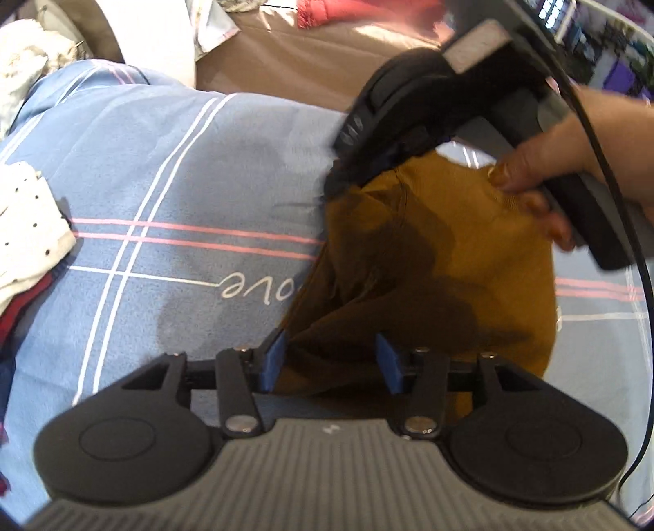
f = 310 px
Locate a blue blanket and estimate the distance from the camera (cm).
(184, 171), 23.8 cm
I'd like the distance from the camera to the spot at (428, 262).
23.3 cm
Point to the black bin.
No black bin in view, so I can't say.
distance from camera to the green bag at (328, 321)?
No green bag in view, so I can't say.
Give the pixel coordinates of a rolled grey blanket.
I can't find the rolled grey blanket in this picture.
